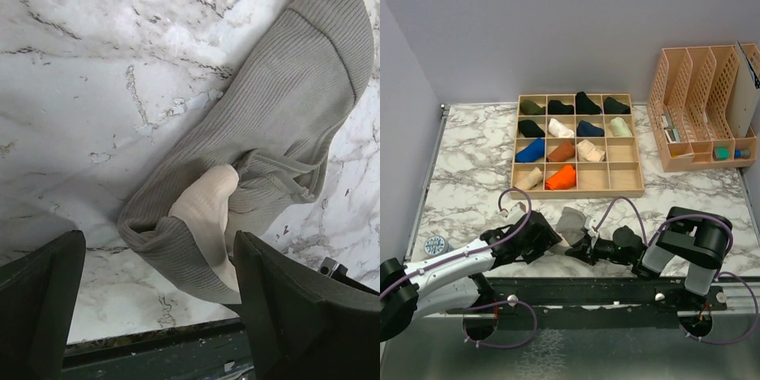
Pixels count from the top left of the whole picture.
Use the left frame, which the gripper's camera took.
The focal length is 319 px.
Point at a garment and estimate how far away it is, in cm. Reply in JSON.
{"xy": [279, 138], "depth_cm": 17.9}
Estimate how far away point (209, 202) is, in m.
0.141
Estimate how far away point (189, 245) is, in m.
0.136
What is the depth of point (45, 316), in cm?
10.3
